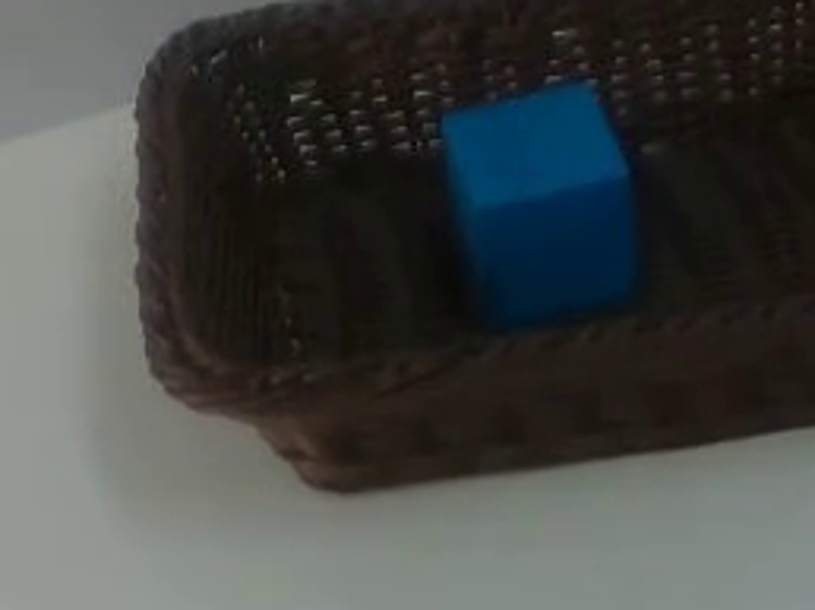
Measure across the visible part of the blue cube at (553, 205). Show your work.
Real span ≈ 5.3 cm
Edge pixels: (459, 225), (629, 189)
Span in the image = √((629 - 459)² + (225 - 189)²) = 174 px
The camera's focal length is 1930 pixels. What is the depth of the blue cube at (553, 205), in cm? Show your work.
Distance = focal length · real span / span in the image = 1930 · 5.3 / 174 = 58.8 cm
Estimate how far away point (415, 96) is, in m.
0.669
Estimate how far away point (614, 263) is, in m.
0.610
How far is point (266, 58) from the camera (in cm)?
65.8
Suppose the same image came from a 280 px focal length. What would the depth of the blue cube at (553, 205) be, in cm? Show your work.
Distance = focal length · real span / span in the image = 280 · 5.3 / 174 = 8.5 cm
